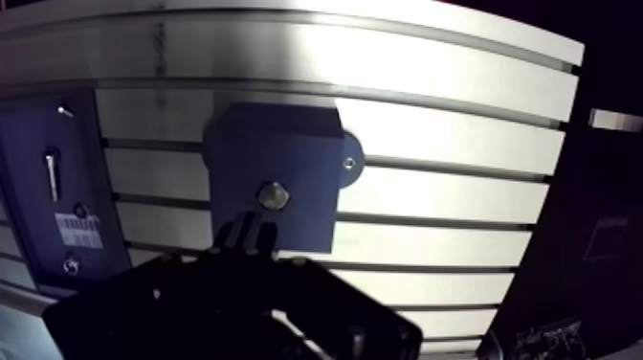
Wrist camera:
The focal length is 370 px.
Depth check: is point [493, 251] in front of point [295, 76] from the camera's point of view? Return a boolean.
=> False
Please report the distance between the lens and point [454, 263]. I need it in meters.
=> From where the picture was taken, point [454, 263] is about 0.316 metres away.
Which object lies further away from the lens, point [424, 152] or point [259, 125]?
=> Between point [424, 152] and point [259, 125], the object deeper in the scene is point [424, 152].
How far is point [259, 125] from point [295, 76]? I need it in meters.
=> The estimated distance from point [295, 76] to point [259, 125] is 0.060 metres.
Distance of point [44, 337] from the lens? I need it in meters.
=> The depth of point [44, 337] is 0.363 metres.
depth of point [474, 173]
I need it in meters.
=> From the viewpoint of this photo, point [474, 173] is 0.282 metres away.
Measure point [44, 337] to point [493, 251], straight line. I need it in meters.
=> In the real scene, point [44, 337] and point [493, 251] are separated by 0.553 metres, point to point.
